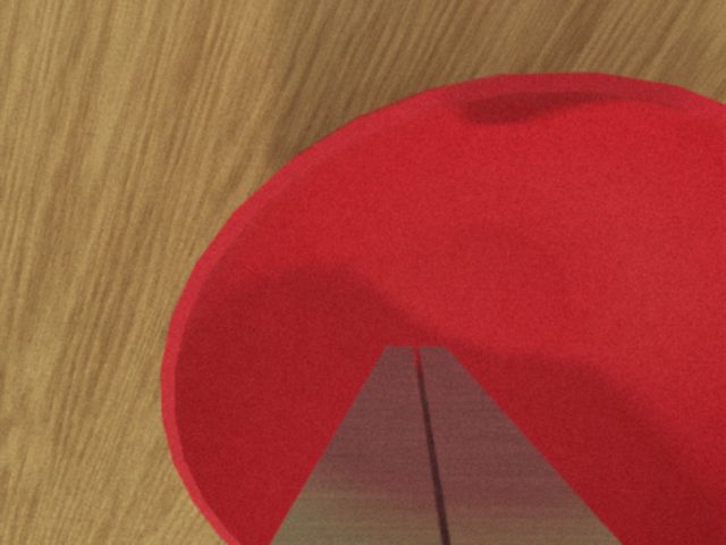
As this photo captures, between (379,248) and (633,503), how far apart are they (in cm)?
11.2

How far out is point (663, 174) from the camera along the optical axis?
0.417 feet

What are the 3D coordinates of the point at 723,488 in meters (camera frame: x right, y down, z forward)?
(0.100, 0.060, 0.150)

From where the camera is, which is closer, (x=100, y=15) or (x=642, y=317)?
(x=100, y=15)

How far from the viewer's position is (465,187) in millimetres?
147

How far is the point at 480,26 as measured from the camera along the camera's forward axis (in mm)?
134

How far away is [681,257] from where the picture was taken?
0.472 feet

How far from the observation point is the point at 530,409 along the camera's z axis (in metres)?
0.183

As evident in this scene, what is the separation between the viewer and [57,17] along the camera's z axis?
0.133 m

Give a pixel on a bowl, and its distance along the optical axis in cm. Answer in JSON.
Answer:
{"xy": [489, 269], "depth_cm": 16.0}

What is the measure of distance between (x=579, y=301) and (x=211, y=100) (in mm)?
121

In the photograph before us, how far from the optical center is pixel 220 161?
149 millimetres

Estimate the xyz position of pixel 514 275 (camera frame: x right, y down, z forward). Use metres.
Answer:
(0.045, 0.001, 0.161)

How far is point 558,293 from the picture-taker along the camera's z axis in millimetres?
164

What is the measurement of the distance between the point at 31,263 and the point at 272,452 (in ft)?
0.305

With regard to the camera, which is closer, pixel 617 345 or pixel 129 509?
pixel 617 345

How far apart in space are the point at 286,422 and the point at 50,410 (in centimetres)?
9.0

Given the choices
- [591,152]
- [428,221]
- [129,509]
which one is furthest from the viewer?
[129,509]
